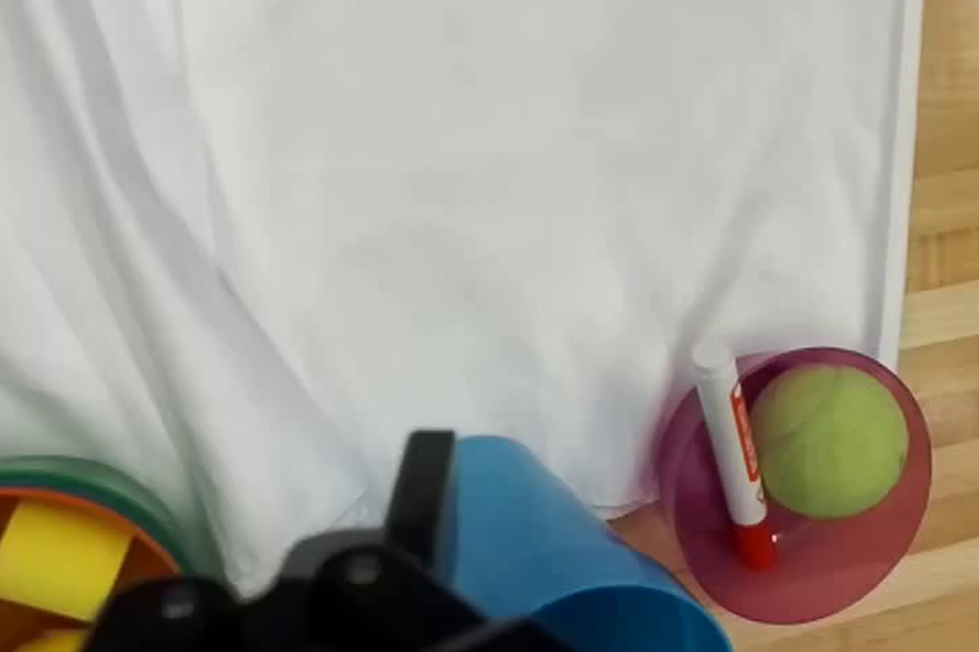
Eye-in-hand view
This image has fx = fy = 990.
[request] Which one's further back, the white marker near (711, 358) or the light blue cup near (548, 568)?
[reply] the white marker
[request] Could a parallel gripper set to 10 cm close around the yellow-green ball near (826, 412)? Return a boolean.
[reply] true
[request] What's the camera depth reading for the yellow block near (60, 548)?
[reply] about 31.0 cm
